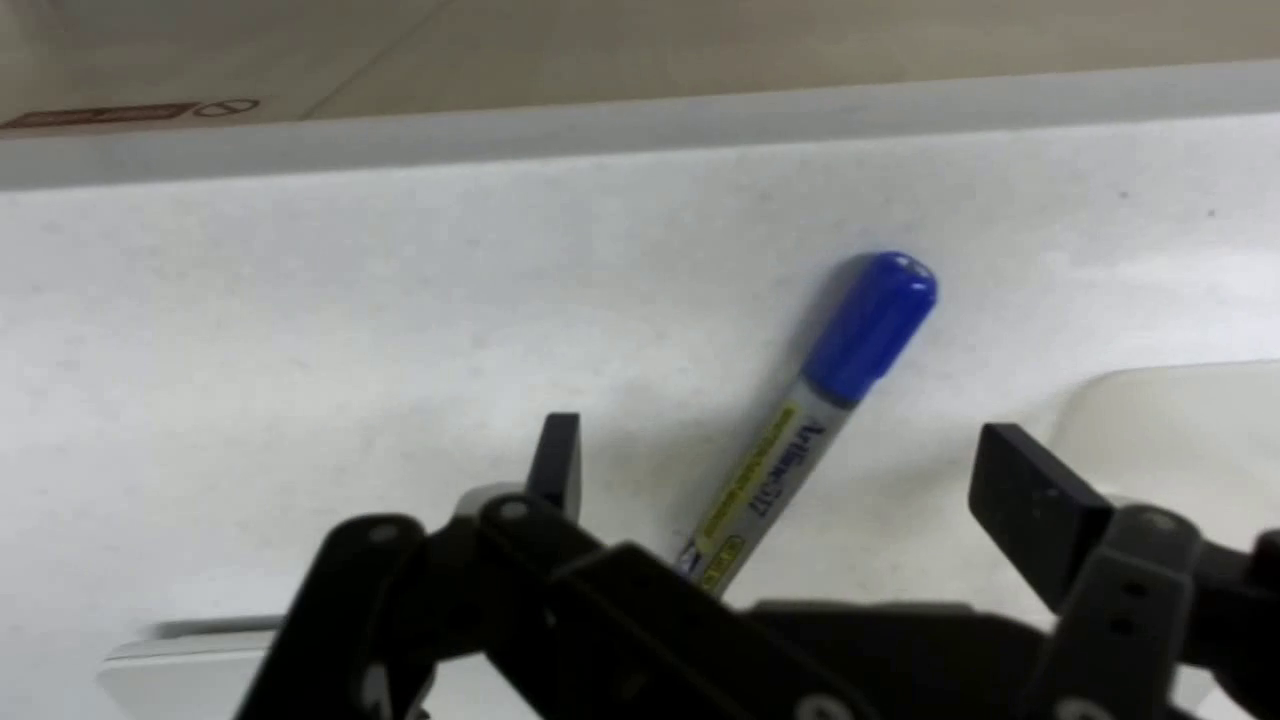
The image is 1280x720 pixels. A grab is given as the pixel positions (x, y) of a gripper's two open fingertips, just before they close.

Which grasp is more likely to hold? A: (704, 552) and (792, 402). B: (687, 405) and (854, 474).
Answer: B

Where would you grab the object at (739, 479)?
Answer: [[727, 399], [846, 441]]

